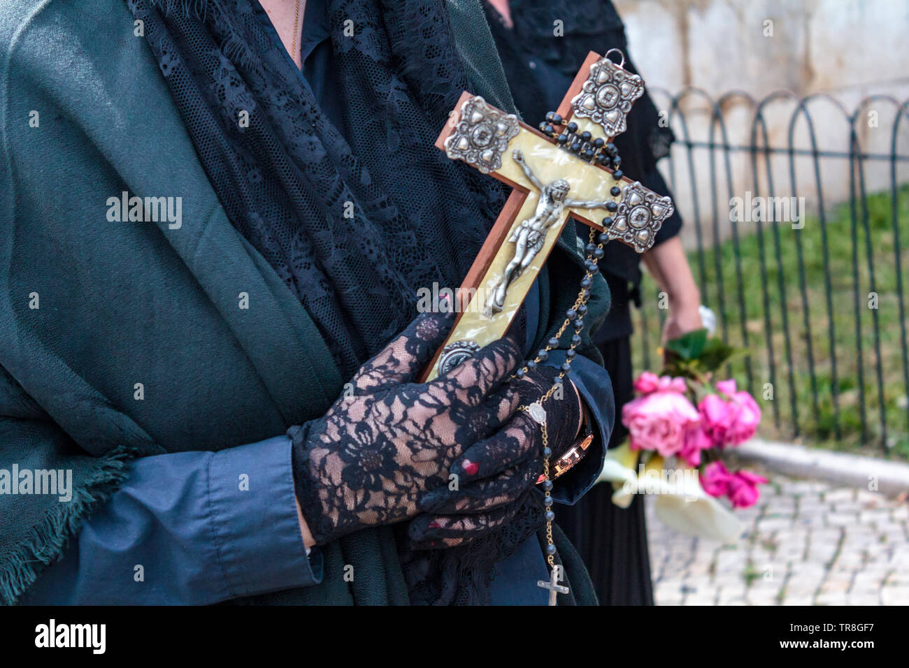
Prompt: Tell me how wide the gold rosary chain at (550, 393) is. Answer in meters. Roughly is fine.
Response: Around 0.03 m.

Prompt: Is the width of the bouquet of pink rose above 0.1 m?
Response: Yes.

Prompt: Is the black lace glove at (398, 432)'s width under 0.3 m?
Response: Yes.

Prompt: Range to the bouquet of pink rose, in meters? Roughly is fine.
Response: Around 1.72 m.

